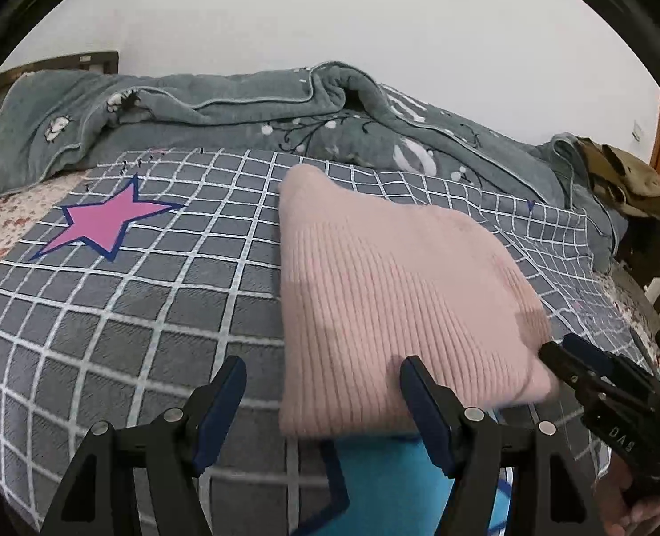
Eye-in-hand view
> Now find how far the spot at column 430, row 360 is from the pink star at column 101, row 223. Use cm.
I get 31.6 cm.
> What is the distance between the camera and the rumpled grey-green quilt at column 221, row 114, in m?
0.392 m, roughly.
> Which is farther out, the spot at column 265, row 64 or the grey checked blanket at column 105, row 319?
The farther one is the spot at column 265, row 64.
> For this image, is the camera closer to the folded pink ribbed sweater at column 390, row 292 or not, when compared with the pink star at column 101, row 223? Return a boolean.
true
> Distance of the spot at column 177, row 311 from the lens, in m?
Somewhere near 0.155 m.
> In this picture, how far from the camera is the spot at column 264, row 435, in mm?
The camera is 110 mm from the spot at column 264, row 435.
